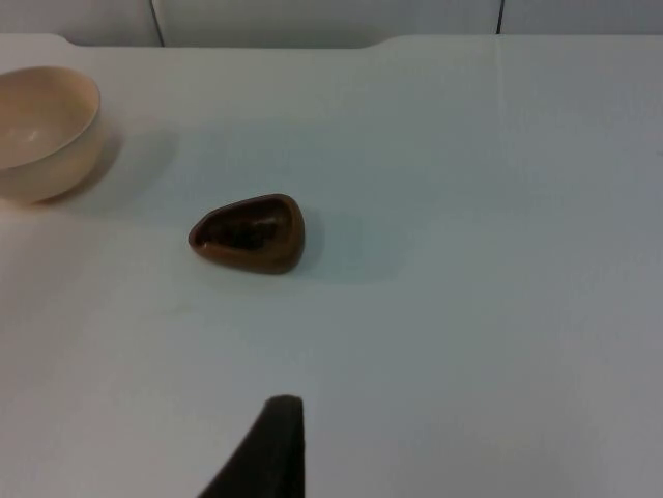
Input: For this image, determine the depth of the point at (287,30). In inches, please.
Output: about 29.1 inches
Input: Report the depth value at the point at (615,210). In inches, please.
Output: about 21.1 inches
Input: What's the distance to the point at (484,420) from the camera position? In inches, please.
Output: about 16.4 inches
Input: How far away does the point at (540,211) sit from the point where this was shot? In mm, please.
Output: about 540 millimetres
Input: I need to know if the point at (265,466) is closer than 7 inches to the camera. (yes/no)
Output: yes
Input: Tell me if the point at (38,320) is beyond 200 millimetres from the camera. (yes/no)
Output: yes
